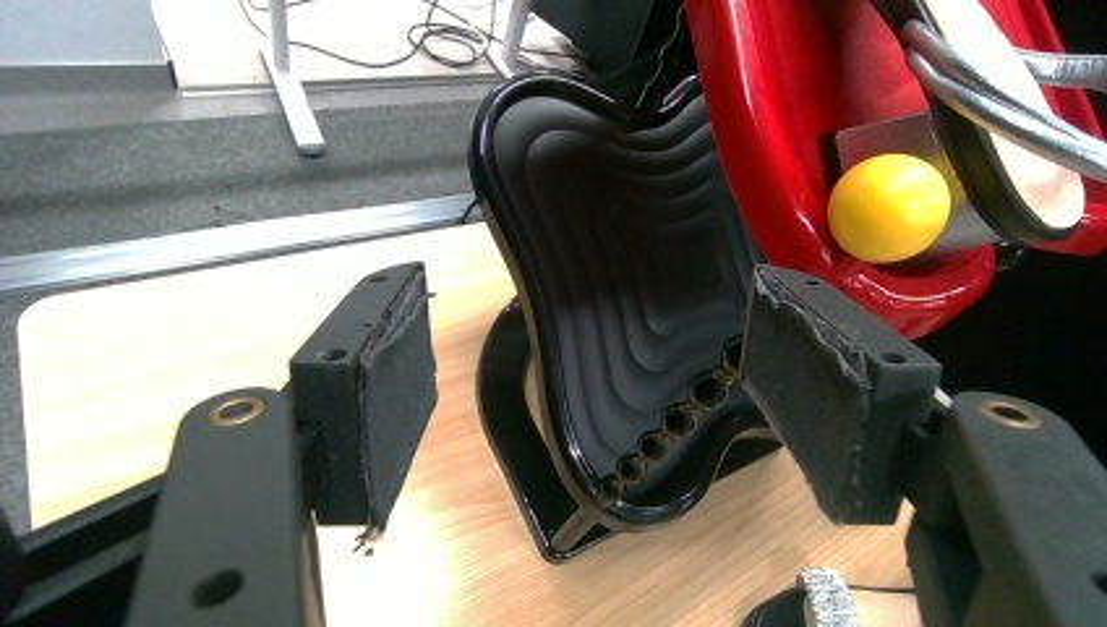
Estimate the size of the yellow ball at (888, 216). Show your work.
Actual size: about 3.0 cm
Endpoints: (888, 155), (888, 262)
Size in pixels = 262 - 155 = 107 px
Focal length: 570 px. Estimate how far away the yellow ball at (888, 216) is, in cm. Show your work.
Distance = focal length * actual size / size in pixels = 570 * 3.0 / 107 = 16.0 cm
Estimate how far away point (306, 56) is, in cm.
175.1
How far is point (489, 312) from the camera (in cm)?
53.0
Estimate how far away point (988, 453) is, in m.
0.063
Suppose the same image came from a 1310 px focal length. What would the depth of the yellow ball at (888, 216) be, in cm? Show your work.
Distance = focal length * actual size / size in pixels = 1310 * 3.0 / 107 = 36.7 cm
